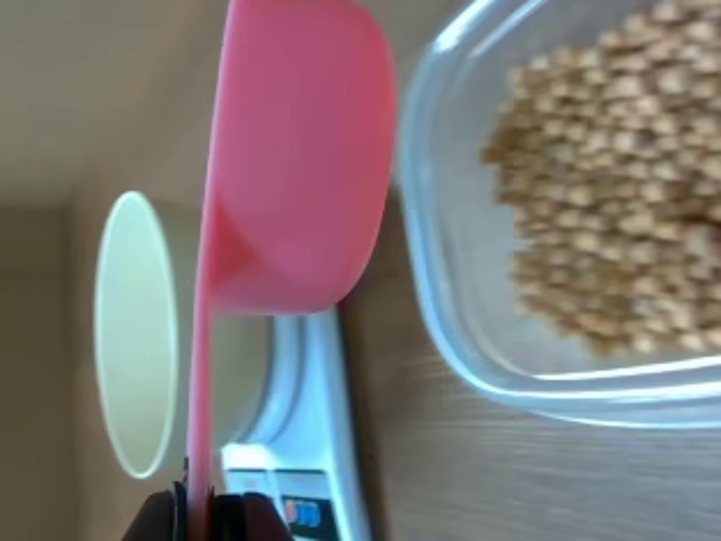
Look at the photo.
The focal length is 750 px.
checking depth order, the spot at pixel column 480, row 208 or the spot at pixel column 369, row 420 nearer the camera? The spot at pixel column 480, row 208
checking depth order, the spot at pixel column 293, row 410 or the spot at pixel column 685, row 166 nearer the camera? The spot at pixel column 685, row 166
checking depth order, the spot at pixel column 42, row 120 or the spot at pixel column 339, row 450 nearer the camera? The spot at pixel column 339, row 450
What's the depth to the spot at pixel column 125, row 212? 44.6 cm
Taking depth into account, what's the distance between the spot at pixel column 685, row 166 and the spot at pixel column 480, row 208? 5.7 cm
